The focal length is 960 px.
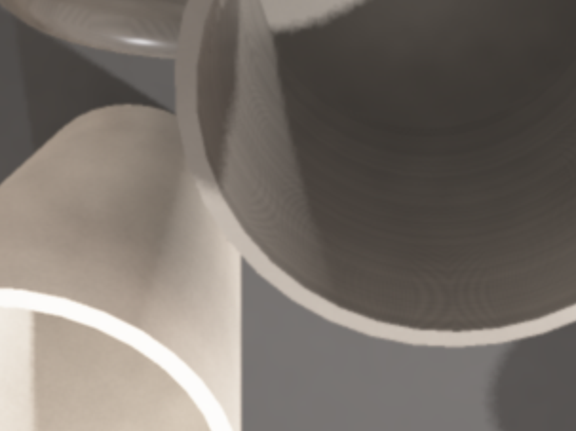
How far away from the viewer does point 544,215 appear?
0.593 feet

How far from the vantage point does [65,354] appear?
0.231 metres

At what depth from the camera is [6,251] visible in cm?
16.0

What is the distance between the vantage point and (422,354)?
0.270m

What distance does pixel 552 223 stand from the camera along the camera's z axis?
177 mm

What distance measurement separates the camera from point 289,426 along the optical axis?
28.5cm

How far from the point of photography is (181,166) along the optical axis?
0.215 m

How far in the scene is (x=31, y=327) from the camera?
0.230m
